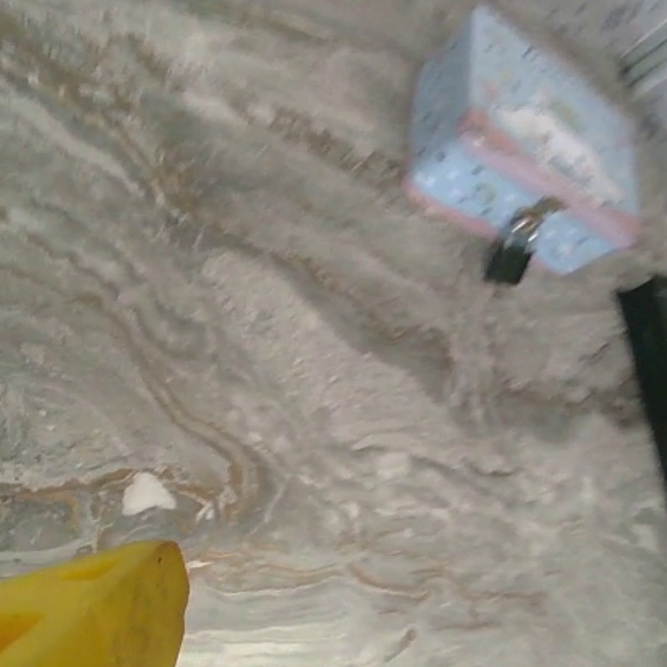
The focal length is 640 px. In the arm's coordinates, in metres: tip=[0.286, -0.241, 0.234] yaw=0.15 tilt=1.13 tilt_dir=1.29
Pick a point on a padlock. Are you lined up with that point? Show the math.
Padlock: at (510, 252)
Where the gripper would land if lowered vertically: (45, 637)
Error right in the picture ≈ 0.231 m
Error up in the picture ≈ 0.260 m
Picture right, in the arm's axes = (cos(yaw), sin(yaw)) = (cos(0.15), sin(0.15)) = (0.989, 0.149)
Picture up, in the arm's axes = (-sin(yaw), cos(yaw)) = (-0.149, 0.989)
Move = error right * picture right + error up * picture up = 0.231 * (0.989, 0.149) + 0.260 * (-0.149, 0.989) = (0.190, 0.292) m
Target = tip + move = (0.286, -0.241) + (0.190, 0.292) = (0.476, 0.051) m
Distance to move = sqrt(0.190^2 + 0.292^2) = 0.348 m
Lined up (within 0.02 m)? 0.348 >= 0.02, so no
